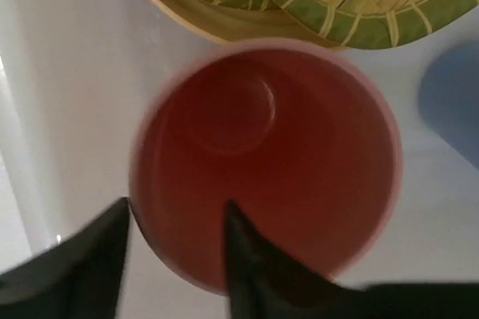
Q: how far ahead of the gripper tips is the red cup at pixel (267, 152) along its axis
1) 0.03m 2) 0.11m 3) 0.06m 4) 0.02m
A: 3
Q: to reach the red cup at pixel (267, 152) do the jaws go right?
1) No 2) Yes
A: 2
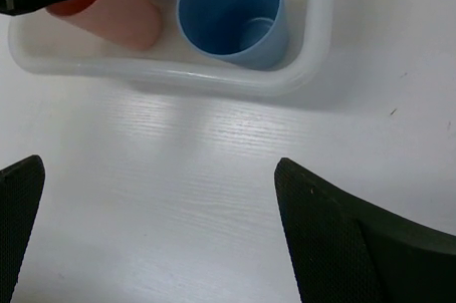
Q: how far ahead of the gripper tips is the blue cup at pixel (230, 6) along its axis
1) 0.25m 2) 0.11m 3) 0.38m 4) 0.17m
A: 1
Q: to reach the blue cup at pixel (230, 6) do the jaws go right?
1) Yes 2) No
A: 1
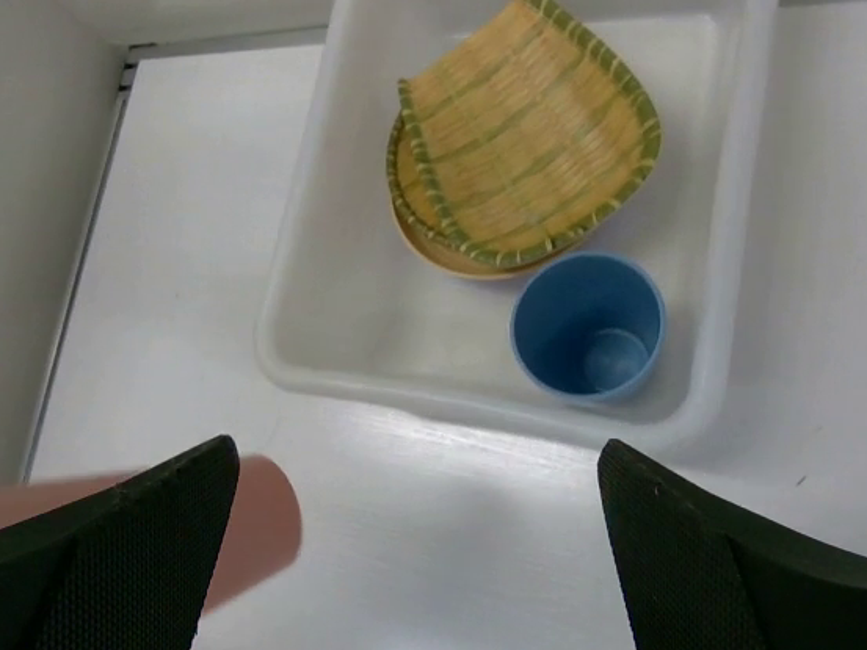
Q: how far ahead of the gripper tips is the orange-yellow plate at pixel (430, 251) along its axis
1) 0.32m 2) 0.45m
A: 1
Q: to reach the blue cup at pixel (588, 326) do the jaws go right?
1) No 2) Yes
A: 2
